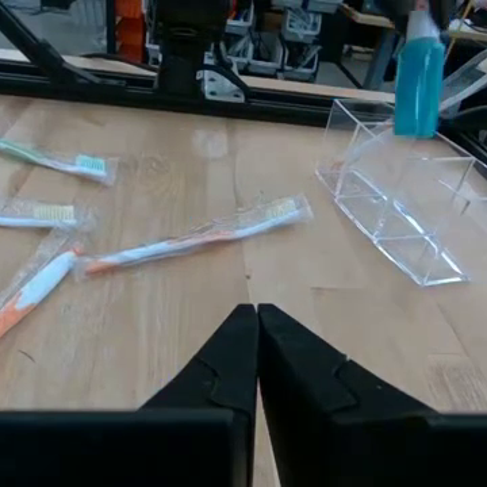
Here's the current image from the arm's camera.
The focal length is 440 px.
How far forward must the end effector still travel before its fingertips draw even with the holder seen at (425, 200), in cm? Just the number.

33.4

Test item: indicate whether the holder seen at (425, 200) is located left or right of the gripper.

right

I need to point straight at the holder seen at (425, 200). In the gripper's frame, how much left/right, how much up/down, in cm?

20.3 right, 5.6 down

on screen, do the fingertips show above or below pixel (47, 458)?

above

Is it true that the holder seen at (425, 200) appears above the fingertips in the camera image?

yes

